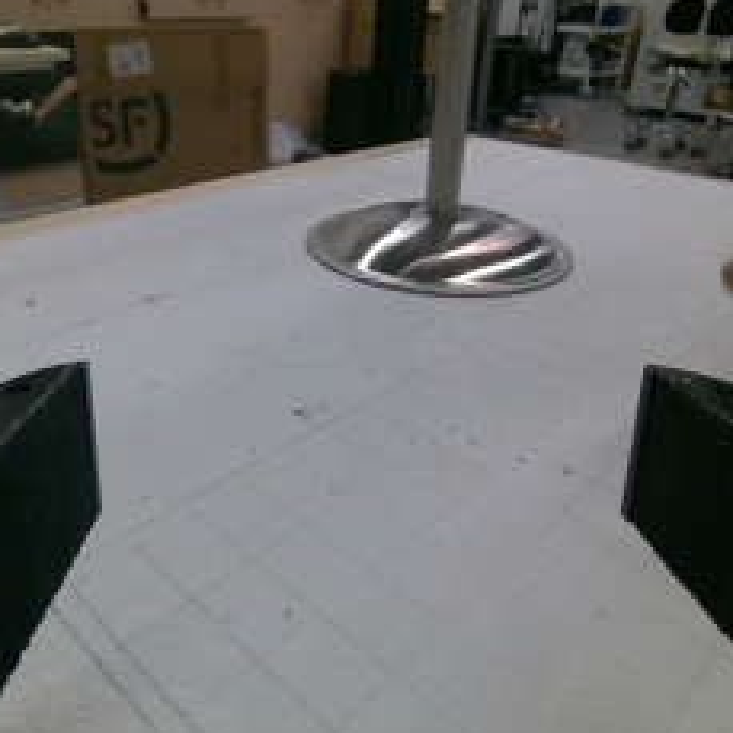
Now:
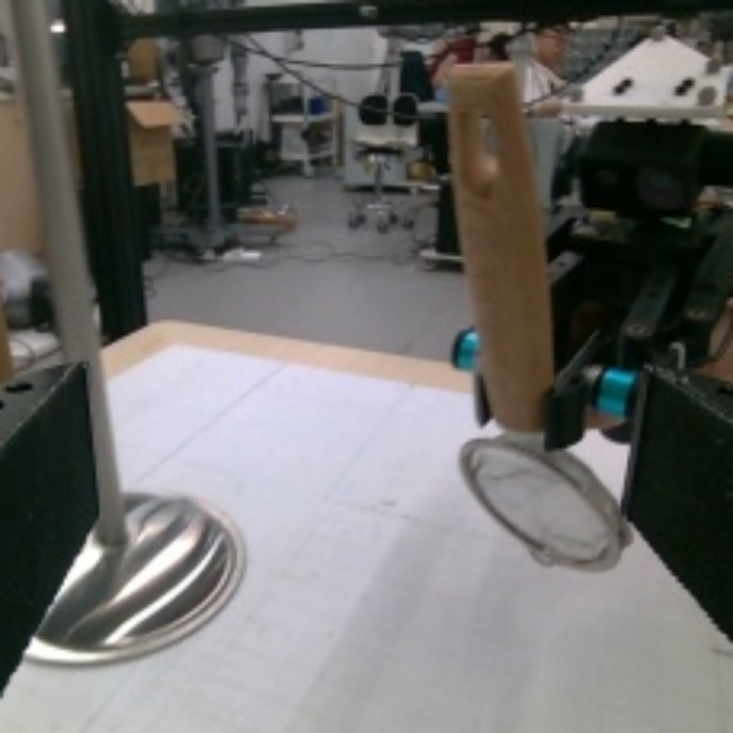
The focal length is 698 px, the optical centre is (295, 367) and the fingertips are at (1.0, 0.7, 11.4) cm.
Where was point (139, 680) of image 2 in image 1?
[470, 309]
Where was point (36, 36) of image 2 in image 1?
out of view
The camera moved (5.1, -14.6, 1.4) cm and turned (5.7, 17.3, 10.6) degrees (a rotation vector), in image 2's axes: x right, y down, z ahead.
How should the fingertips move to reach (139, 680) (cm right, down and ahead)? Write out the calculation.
In image 1: (470, 309)
Lens distortion: small
With the camera's turn undone = (470, 309) rotated by (-5.7, -17.3, -10.6) degrees = (250, 368)
Disparity in y = 368 − 680 = -312 px
Pixels from centre = 368 − 367 = 1 px
Depth = (focal length × move down − pixels from centre × move ahead) / disparity = (698 × (-14.6) − 1 × 1.4) / (-312) = (-10190.8 − 1.4) / (-312) = -10192.2 / (-312) = 32.7 cm
Right of the camera ≈ -7.4 cm
Down from the camera ≈ 14.8 cm
Offset = (right, down, depth) − fingertips = (-7.4, 14.8, 32.7) − (1.0, 0.7, 11.4) = (-8.4, 14.1, 21.3) cm
Is that point where the fingertips would close? no
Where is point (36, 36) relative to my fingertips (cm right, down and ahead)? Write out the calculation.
In image 1: out of view, so can't triangulate
Estimated depth ≈ 28.3 cm
Right of the camera ≈ -10.6 cm
Down from the camera ≈ -13.6 cm
Offset = (right, down, depth) − fingertips = (-10.6, -13.6, 28.3) − (1.0, 0.7, 11.4) = (-11.6, -14.3, 16.9) cm
Is that point where the fingertips would close? no
